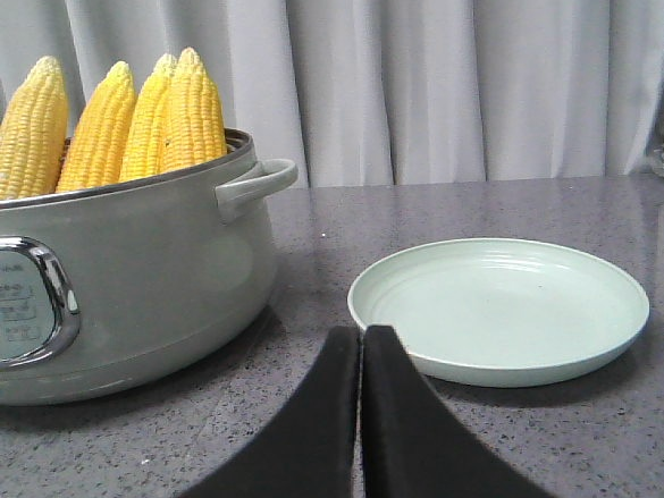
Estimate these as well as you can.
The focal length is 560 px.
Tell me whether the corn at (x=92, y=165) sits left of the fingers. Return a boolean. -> True
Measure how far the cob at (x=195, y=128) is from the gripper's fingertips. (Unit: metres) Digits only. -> 0.335
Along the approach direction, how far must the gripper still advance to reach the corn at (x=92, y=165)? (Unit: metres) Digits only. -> 0.326
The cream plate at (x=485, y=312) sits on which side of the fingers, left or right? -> right
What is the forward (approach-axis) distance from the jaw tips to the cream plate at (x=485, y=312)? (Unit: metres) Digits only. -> 0.254
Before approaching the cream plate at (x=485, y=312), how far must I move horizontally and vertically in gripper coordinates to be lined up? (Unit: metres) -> right 0.091, then down 0.132
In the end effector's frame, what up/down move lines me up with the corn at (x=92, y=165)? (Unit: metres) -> down 0.041
